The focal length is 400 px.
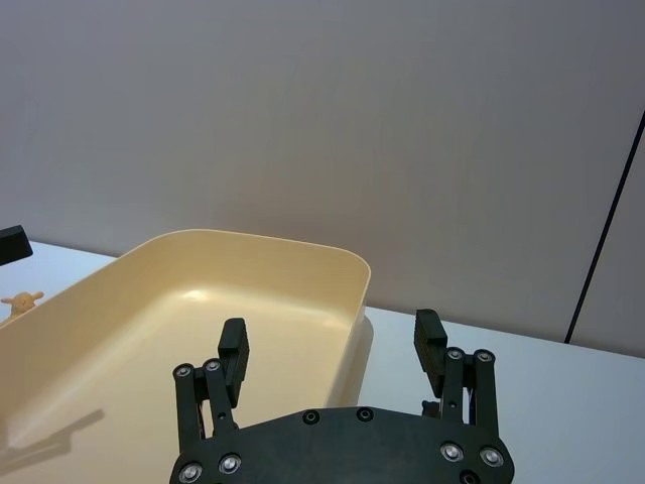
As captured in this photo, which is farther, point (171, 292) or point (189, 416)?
point (171, 292)

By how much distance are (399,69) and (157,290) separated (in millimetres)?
344

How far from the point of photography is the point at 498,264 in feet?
1.318

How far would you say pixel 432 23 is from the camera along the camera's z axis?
1.082 feet

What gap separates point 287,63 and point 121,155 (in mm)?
252

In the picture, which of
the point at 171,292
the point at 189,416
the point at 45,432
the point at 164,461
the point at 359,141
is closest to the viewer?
the point at 189,416

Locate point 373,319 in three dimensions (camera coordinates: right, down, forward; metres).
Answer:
(0.057, 0.085, 0.439)

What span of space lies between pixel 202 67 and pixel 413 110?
0.222 metres

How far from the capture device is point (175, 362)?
1.233 feet

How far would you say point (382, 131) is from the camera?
38.2cm

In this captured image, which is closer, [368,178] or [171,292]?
[368,178]

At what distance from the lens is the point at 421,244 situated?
41.9cm

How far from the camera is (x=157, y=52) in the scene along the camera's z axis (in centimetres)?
41.7

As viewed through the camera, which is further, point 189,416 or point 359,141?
point 359,141

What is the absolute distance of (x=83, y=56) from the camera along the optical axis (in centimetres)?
44.7

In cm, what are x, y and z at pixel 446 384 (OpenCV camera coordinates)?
(4.5, 5.1, 14.2)

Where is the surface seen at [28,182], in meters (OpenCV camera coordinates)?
(-0.419, -0.087, 0.562)

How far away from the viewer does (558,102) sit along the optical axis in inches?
12.85

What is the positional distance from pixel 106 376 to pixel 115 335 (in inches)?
1.85

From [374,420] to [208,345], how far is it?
1.036ft

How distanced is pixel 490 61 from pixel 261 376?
1.110 feet

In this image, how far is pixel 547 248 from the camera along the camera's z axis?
1.244ft

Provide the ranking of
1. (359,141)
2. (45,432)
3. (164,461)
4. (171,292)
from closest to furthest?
(164,461), (45,432), (359,141), (171,292)
